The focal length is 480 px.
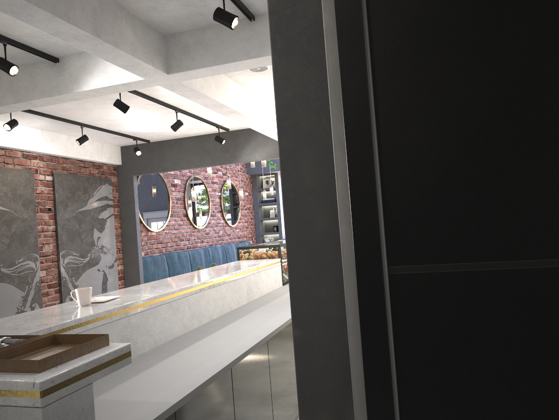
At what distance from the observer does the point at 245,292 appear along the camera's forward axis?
13.9ft

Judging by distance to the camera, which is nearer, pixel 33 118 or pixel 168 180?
pixel 33 118

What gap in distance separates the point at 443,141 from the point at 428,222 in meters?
0.16

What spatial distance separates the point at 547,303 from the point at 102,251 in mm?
7301

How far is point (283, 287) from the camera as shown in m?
5.14

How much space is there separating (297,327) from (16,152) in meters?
6.12

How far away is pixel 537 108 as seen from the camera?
90 cm

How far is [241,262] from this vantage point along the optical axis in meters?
5.05

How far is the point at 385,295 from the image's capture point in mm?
977

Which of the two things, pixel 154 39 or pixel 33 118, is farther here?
pixel 33 118

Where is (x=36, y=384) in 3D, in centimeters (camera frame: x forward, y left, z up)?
(128, 64, -45)

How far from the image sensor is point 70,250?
6.79 metres

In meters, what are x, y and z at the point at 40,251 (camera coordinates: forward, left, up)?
(6.33, 3.13, -0.48)

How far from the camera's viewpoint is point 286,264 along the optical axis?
214 inches

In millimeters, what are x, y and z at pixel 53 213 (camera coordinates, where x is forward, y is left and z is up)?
(6610, 3082, 22)

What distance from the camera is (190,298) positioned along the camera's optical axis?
3.29m

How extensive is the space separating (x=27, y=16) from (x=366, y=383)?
2563 mm

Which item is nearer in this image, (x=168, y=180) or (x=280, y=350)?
(x=280, y=350)

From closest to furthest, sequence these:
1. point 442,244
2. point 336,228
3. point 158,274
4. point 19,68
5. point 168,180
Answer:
point 442,244
point 336,228
point 19,68
point 158,274
point 168,180

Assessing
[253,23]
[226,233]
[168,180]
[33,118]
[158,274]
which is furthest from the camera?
[226,233]

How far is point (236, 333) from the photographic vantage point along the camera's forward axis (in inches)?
121

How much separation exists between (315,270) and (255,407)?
2138 mm

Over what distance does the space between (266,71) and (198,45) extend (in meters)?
1.22
